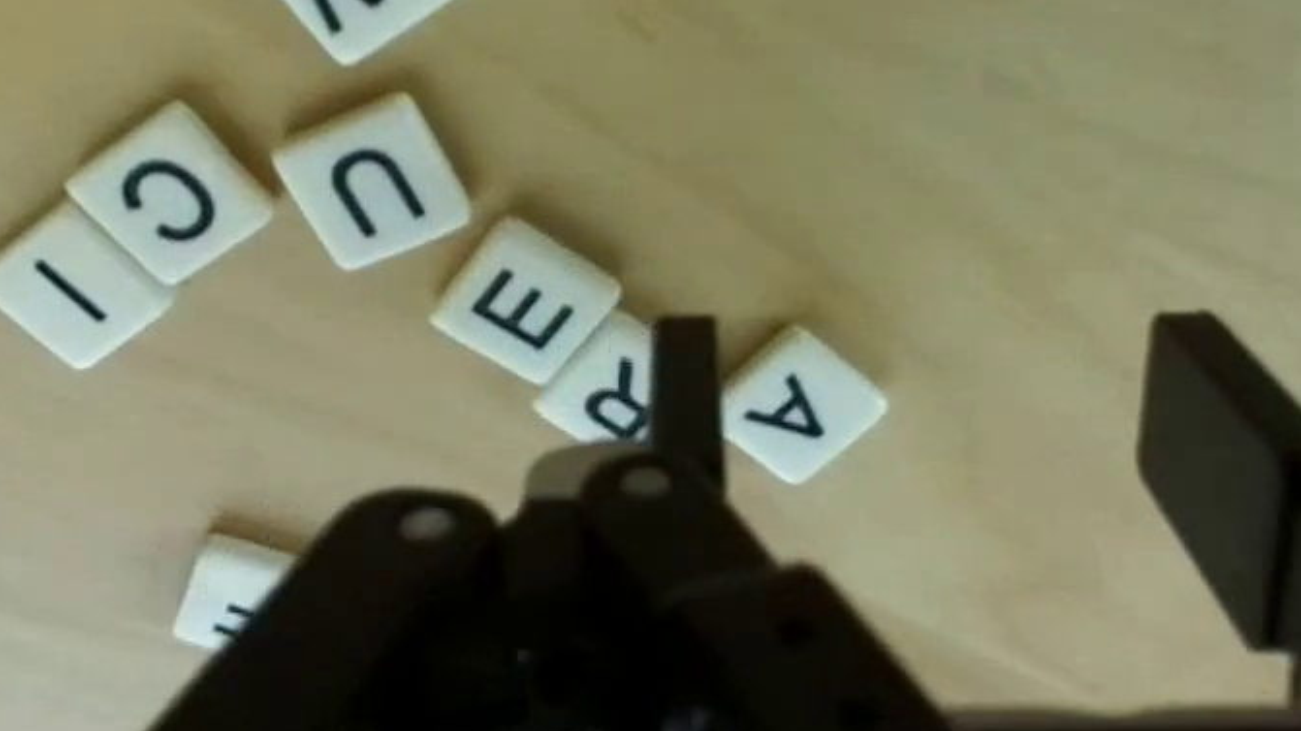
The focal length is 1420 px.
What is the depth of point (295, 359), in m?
0.191
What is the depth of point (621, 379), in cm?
19.0
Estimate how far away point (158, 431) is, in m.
0.196
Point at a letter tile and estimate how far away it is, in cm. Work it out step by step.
Pixel: (373, 181)
Opposite edges: (307, 219), (442, 151)
Span in the image = √((442 - 307)² + (219 - 151)²) = 151 px
Physical span ≈ 1.9 cm
Distance from the camera = focal length × physical span / span in the image = 1420 × 1.9 / 151 = 17.9 cm
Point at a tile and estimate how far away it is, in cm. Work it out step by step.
Pixel: (801, 404)
Opposite edges: (748, 456), (844, 360)
Span in the image = √((844 - 748)² + (456 - 360)²) = 136 px
Physical span ≈ 1.9 cm
Distance from the camera = focal length × physical span / span in the image = 1420 × 1.9 / 136 = 19.8 cm
